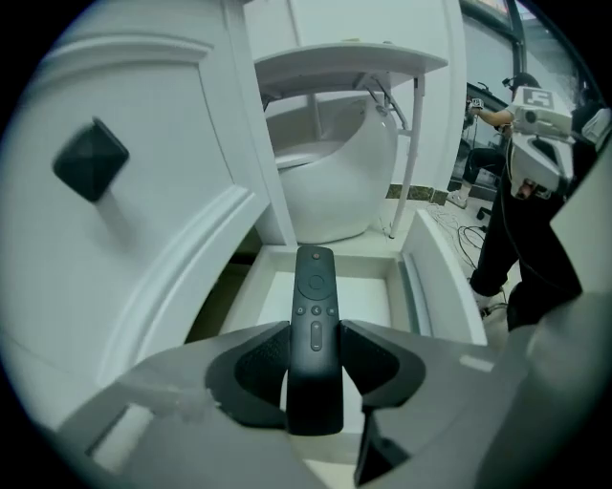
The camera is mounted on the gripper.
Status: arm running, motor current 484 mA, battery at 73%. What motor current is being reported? The reported motor current is 484 mA.
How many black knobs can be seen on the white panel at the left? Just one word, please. One
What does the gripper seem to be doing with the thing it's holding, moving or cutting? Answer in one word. Moving
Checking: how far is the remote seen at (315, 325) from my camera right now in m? ~0.110 m
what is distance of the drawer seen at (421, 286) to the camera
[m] ~0.138 m
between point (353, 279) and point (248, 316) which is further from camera point (353, 279)
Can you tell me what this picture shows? A gripper holds a black remote control over an open white drawer, with a white tub-like object and a person in dark trousers in the background.
